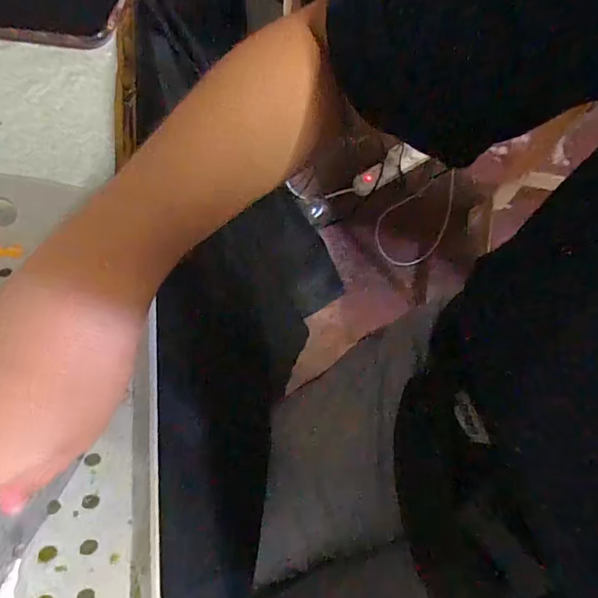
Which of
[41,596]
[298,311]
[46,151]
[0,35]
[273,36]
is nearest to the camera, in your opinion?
[41,596]

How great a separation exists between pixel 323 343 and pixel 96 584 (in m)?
0.854

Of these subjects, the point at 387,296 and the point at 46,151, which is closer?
the point at 46,151

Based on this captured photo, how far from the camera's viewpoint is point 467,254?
3.594 ft

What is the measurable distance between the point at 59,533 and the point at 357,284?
35.91 inches

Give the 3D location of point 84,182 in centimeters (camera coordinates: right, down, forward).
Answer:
(-15.7, -8.5, 34.3)

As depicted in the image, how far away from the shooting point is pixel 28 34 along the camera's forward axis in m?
0.391

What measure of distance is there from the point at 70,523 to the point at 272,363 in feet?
2.623

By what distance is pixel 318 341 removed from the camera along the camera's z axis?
107.8 cm

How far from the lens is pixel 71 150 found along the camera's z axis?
35.6 cm

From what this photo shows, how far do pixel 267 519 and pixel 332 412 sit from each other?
10.6 centimetres

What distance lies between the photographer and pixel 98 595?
238 mm

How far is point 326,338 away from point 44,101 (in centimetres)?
79.5

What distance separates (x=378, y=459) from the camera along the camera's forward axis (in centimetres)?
43.5

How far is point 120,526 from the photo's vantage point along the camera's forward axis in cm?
24.8

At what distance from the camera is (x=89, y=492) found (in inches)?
10.12

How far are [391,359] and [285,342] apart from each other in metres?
0.613

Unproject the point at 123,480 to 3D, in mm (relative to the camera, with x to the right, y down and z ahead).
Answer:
(-93, 96, 258)

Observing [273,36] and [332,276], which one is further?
[332,276]

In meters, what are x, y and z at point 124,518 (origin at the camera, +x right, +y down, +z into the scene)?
(-0.090, 0.112, 0.250)

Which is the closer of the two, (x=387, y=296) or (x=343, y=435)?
(x=343, y=435)

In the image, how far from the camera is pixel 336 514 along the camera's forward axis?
423 mm

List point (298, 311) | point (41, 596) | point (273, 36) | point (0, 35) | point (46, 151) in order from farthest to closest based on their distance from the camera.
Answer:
point (298, 311) → point (0, 35) → point (46, 151) → point (273, 36) → point (41, 596)
